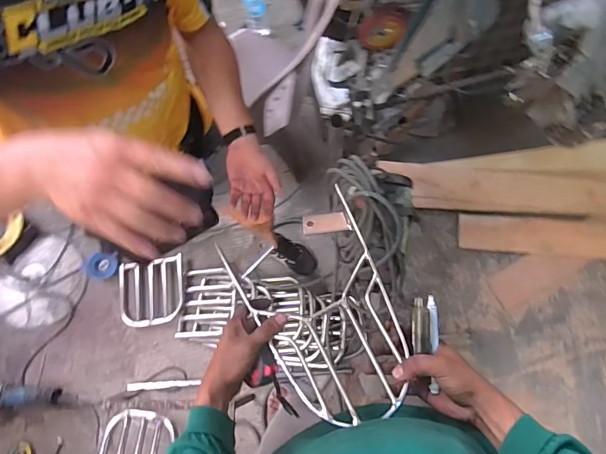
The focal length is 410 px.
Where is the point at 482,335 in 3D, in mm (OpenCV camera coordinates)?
(674, 406, 1515)

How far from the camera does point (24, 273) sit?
159.2 centimetres

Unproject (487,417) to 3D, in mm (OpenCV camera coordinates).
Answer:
(226, 232, 494)

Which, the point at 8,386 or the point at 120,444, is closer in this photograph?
the point at 120,444

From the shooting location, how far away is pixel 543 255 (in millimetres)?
1539

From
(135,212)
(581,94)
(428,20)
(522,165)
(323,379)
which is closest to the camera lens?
(135,212)

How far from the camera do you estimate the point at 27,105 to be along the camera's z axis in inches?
22.90

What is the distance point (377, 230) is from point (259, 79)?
795mm

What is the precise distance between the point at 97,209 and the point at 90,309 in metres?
1.397

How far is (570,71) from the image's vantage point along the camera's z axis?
0.970 m

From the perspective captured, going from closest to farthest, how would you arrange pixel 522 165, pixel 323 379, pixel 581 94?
pixel 581 94
pixel 323 379
pixel 522 165

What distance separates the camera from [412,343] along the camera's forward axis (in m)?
0.545

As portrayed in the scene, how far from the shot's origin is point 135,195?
37.5 cm

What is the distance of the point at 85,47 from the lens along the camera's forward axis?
0.562 m

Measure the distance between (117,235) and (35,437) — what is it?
151.4 centimetres

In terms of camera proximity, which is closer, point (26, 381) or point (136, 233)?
point (136, 233)

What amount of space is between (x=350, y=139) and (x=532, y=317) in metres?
0.961

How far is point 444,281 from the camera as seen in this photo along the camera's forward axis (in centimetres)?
156.1

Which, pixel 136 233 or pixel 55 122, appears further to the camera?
pixel 55 122

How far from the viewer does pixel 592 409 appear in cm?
142.1

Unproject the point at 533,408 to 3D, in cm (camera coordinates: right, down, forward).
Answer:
(81.7, 64.2, 142.4)

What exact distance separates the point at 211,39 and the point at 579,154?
4.873 ft

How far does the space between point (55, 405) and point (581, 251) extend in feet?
6.856
